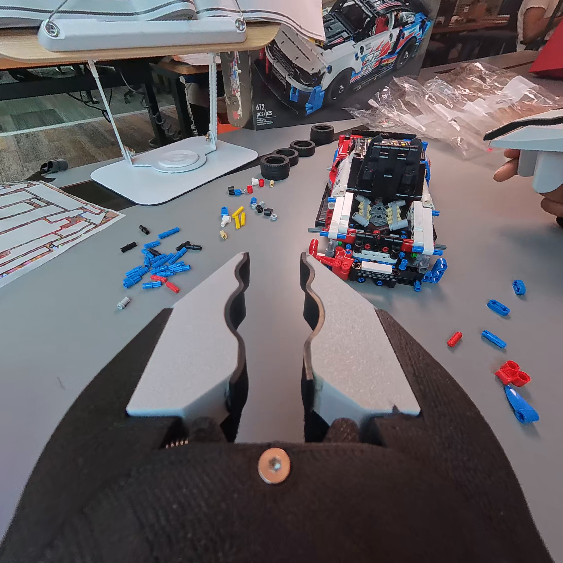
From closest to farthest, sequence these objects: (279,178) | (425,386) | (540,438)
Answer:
(425,386) < (540,438) < (279,178)

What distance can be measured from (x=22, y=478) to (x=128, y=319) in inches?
4.22

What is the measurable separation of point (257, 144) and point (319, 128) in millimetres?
121

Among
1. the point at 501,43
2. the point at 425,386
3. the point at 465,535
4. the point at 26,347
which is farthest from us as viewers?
the point at 501,43

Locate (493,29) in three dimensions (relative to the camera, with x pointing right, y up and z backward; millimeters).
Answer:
(2287, 2727, -2948)

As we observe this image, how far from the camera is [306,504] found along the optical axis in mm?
45

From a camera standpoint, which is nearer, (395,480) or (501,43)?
(395,480)

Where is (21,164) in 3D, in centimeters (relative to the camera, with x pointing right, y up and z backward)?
(-206.5, 93.2, -209.6)

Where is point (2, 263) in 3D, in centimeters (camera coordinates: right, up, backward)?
(-26.1, 1.8, -24.8)

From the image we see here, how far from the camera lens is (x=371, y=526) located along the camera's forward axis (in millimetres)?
43

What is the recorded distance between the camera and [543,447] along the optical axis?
0.158 meters

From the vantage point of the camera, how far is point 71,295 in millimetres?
235

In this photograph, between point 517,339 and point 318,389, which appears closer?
point 318,389

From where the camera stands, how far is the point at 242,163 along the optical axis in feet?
1.402

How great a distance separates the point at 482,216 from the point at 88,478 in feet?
1.345

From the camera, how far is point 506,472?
0.177ft

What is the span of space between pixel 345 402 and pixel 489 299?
237 mm

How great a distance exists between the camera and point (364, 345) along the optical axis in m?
0.081

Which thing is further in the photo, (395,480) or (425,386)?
(425,386)

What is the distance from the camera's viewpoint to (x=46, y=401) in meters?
0.171

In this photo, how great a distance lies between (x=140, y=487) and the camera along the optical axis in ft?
0.153

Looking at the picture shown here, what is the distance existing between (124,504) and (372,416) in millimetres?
51

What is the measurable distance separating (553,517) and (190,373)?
0.195m
